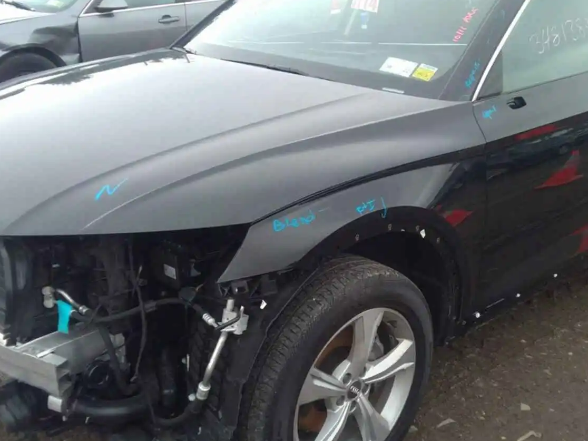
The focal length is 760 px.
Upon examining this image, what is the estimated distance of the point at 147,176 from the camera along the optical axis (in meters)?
2.23

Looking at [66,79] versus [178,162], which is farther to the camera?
[66,79]

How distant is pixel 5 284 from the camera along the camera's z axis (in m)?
2.29

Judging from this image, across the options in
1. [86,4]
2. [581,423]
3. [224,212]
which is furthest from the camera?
[86,4]

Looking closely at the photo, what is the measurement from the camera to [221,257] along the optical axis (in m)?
2.27

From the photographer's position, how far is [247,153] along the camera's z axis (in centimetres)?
235

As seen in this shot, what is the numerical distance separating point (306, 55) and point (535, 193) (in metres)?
1.11

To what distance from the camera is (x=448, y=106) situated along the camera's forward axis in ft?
9.07

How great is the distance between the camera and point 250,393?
2270 millimetres

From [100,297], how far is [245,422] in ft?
1.87

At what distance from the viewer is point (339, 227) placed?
2.35 metres

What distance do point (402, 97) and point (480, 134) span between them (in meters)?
0.32

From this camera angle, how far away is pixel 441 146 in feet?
8.73

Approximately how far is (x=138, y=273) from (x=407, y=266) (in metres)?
1.06

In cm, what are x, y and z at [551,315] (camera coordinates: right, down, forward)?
(138, 51, 403)

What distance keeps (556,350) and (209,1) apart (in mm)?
5705

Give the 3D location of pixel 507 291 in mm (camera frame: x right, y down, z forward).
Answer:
(891, 295, 3148)

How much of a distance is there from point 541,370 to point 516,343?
24 cm

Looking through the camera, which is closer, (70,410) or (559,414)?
(70,410)

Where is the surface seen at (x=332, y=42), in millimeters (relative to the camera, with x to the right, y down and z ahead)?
(166, -767, 3297)

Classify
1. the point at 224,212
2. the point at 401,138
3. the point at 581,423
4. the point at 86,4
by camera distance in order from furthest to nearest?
1. the point at 86,4
2. the point at 581,423
3. the point at 401,138
4. the point at 224,212

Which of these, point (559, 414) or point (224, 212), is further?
point (559, 414)

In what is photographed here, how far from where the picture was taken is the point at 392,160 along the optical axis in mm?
2534
